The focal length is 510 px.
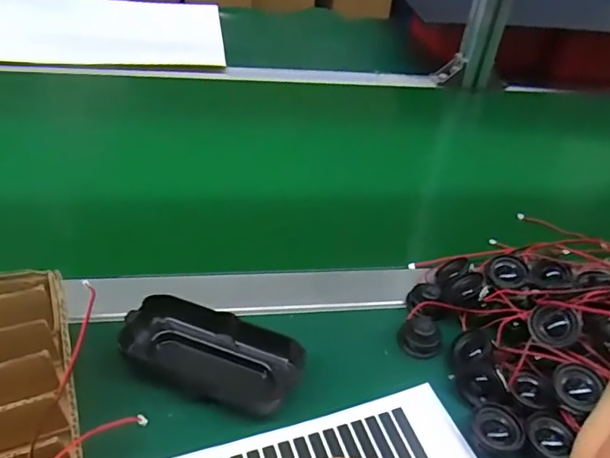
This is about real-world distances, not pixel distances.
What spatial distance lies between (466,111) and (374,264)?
0.318 meters

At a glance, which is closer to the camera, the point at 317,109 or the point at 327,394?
the point at 327,394

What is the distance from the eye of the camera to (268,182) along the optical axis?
0.914 m

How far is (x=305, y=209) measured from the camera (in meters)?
0.937

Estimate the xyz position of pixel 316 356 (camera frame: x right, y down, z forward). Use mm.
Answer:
(8, 83, 335)

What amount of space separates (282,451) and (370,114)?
650mm

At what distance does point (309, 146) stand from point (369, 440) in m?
0.649

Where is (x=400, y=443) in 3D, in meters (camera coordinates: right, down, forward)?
(0.055, 0.123, 0.295)

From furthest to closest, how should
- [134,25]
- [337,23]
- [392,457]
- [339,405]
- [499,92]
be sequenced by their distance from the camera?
[337,23] → [134,25] → [499,92] → [339,405] → [392,457]

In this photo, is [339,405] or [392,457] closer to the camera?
[392,457]

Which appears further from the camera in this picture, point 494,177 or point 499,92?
point 494,177

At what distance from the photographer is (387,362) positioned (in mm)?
348

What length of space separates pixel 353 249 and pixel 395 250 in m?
0.077

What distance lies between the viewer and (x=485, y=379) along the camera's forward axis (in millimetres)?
320

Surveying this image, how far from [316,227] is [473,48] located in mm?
394

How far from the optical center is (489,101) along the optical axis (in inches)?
31.91

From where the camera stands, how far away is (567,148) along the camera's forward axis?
96.0cm

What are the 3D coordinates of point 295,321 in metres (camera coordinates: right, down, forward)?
(-0.007, 0.062, 0.347)

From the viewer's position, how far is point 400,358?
35.2 cm

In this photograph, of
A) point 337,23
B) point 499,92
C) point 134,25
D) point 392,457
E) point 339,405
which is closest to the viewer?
point 392,457

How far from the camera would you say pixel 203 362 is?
0.326 meters

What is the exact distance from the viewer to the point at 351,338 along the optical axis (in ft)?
1.160

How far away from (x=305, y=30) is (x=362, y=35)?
0.456 feet
